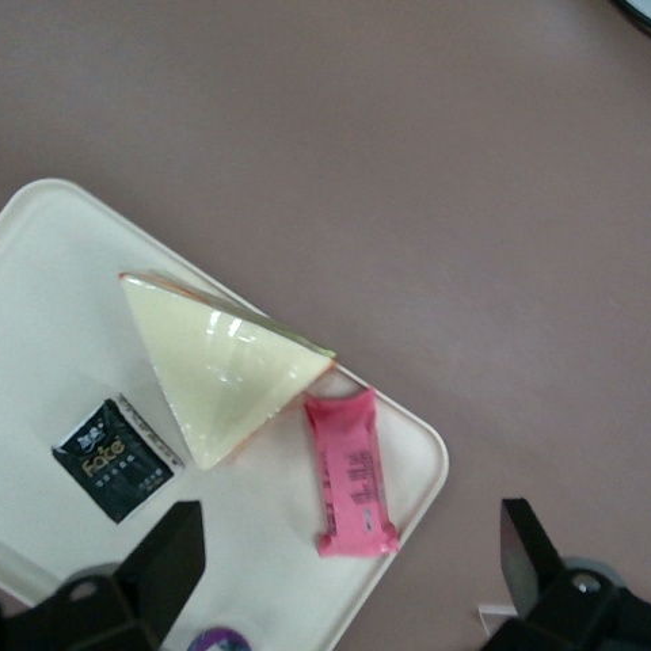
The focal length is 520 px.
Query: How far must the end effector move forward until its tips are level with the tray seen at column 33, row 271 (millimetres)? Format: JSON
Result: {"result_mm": 244}
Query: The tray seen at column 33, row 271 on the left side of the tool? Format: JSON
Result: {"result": true}
